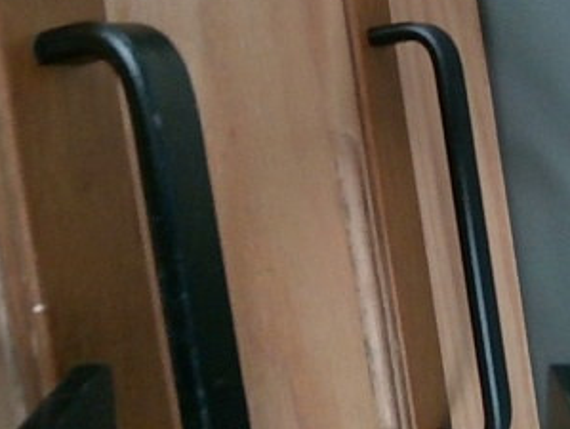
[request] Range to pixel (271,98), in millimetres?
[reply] Approx. 227 millimetres
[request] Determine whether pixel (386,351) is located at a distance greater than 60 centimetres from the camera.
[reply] Nope
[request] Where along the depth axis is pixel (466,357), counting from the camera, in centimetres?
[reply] Approx. 32.5 centimetres
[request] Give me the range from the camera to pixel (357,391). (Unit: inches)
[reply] Approx. 10.0 inches
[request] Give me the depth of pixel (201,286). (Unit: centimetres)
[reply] Approx. 14.6 centimetres
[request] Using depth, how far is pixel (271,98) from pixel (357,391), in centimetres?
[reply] Approx. 10.3 centimetres
